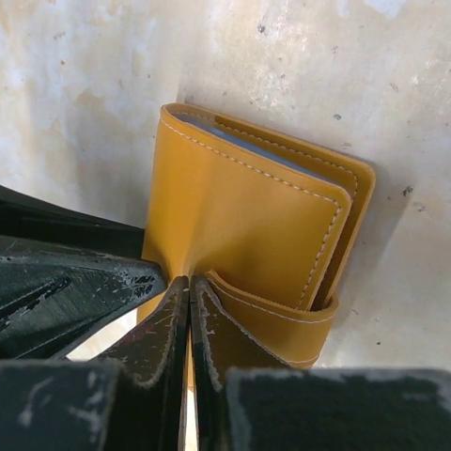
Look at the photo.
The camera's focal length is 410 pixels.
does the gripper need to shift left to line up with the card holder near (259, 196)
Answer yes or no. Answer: no
